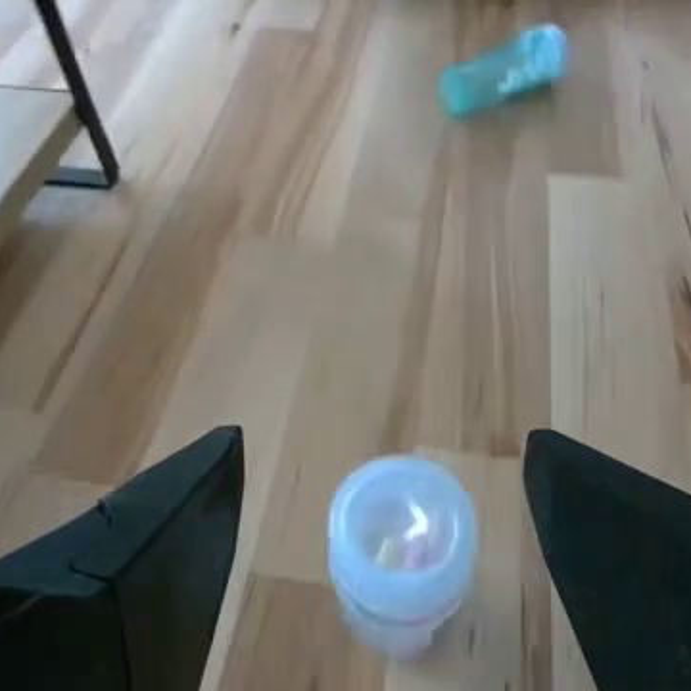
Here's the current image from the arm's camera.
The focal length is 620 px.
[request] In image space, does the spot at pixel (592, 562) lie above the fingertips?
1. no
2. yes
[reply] 1.
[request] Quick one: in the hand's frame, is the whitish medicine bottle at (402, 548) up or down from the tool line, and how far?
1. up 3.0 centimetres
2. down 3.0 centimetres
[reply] 2.
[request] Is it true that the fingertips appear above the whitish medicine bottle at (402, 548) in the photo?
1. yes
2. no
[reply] 1.
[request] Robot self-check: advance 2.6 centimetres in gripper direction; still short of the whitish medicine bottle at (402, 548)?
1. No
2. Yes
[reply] 1.
